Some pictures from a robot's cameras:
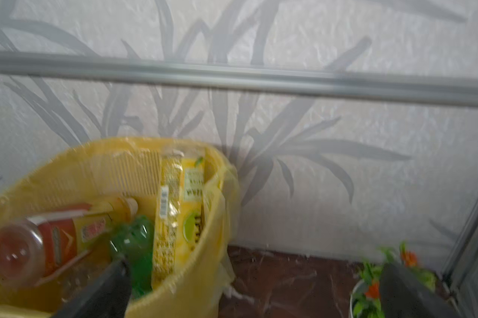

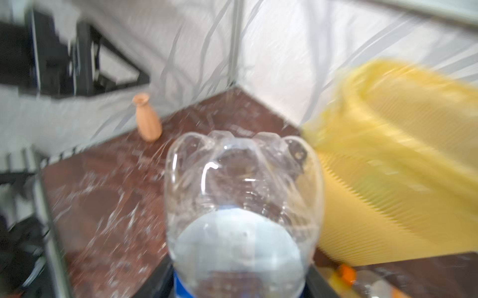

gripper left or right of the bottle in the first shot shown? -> right
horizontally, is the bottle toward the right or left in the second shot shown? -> right
